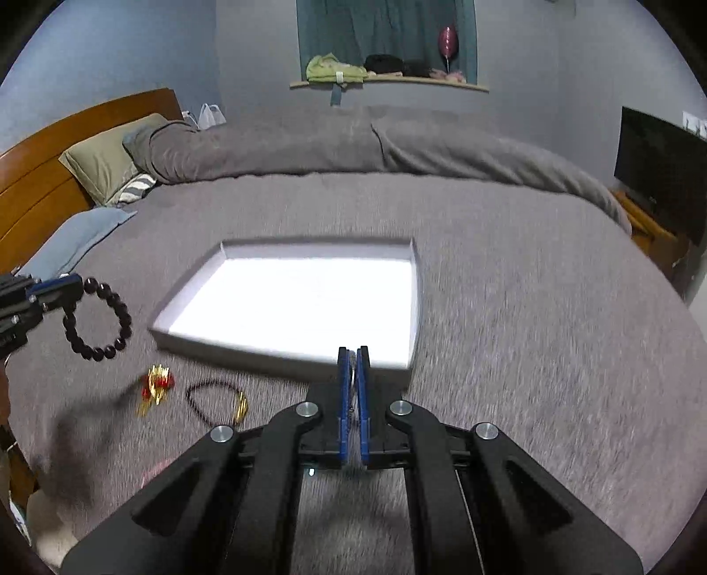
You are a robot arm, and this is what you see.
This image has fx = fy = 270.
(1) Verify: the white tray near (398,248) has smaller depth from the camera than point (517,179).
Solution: Yes.
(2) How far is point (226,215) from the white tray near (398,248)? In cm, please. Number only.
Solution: 40.9
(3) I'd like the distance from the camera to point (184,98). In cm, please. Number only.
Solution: 135.0
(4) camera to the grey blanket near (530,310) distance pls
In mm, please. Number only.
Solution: 263
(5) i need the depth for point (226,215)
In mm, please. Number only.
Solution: 545
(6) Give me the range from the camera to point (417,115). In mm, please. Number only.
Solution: 996
